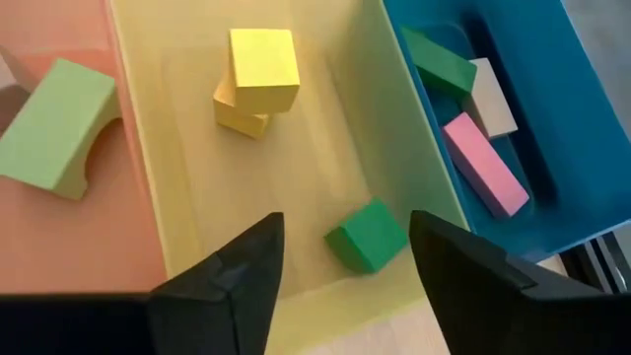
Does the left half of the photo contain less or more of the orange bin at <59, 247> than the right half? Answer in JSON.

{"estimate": "more"}

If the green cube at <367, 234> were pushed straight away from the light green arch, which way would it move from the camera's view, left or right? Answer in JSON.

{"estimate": "right"}

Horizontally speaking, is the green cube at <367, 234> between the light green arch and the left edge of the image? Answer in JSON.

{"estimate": "no"}

